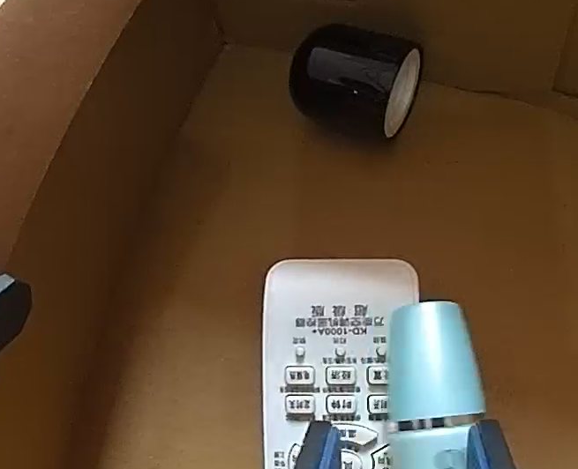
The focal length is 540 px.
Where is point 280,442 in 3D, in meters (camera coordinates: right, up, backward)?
(-0.004, -0.061, -0.153)

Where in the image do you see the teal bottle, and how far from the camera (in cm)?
(439, 444), 11.2 cm

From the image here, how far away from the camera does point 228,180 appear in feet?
0.68

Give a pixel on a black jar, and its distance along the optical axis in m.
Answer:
[355, 96], 0.177 m

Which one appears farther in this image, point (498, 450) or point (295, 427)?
point (295, 427)

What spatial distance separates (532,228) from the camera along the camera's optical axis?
176 millimetres

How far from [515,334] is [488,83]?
0.10m

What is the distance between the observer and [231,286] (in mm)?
195

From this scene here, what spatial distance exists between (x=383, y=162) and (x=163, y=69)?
89 millimetres

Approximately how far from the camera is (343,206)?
194 millimetres

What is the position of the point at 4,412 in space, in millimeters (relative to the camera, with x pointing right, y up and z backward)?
(-94, -52, -151)

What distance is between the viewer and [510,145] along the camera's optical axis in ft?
0.61

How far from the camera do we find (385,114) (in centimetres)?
17.5

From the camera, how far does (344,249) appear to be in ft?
0.62

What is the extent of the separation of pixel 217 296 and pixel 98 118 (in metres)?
0.08

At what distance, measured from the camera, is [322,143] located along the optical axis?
204 mm

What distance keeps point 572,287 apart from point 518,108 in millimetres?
72

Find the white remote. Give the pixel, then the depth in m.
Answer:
[328,383], 0.152 m

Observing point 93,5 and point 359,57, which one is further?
point 359,57

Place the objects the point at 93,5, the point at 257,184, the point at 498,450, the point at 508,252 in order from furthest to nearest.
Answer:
the point at 257,184
the point at 508,252
the point at 93,5
the point at 498,450
